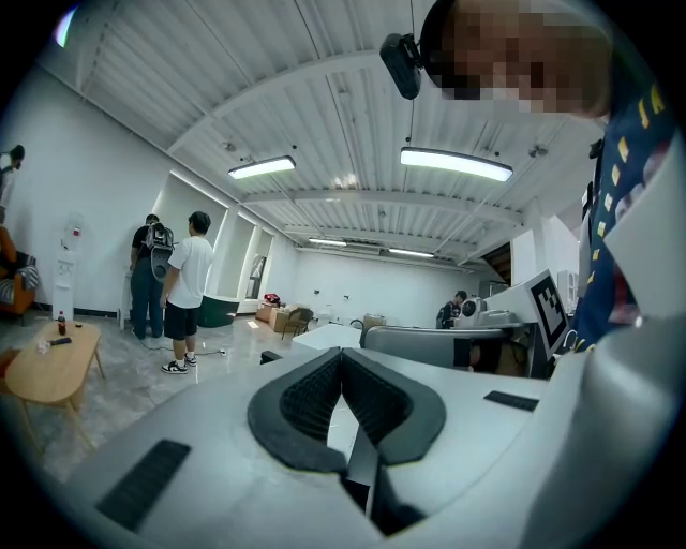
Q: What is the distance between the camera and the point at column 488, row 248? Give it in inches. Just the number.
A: 113.8
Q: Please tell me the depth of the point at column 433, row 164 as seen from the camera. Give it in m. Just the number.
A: 1.307
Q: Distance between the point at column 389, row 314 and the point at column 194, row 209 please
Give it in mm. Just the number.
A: 5478
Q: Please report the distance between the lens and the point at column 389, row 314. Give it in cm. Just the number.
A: 466.4
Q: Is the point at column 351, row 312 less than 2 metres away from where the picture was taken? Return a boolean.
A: False
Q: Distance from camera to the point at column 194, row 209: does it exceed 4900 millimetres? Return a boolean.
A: False
